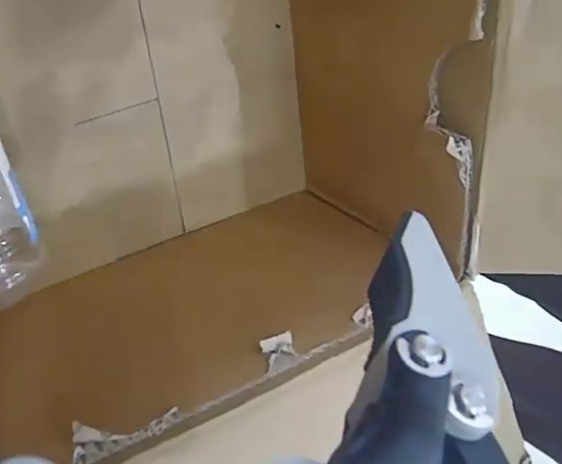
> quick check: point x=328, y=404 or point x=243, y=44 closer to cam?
point x=328, y=404
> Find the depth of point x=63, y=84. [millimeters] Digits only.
269
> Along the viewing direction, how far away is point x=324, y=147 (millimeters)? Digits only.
367
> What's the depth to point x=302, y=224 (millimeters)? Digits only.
359
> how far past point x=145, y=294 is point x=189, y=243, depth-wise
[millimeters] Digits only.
47
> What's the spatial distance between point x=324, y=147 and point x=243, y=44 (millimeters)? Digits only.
98
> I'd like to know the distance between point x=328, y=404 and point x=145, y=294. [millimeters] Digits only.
128
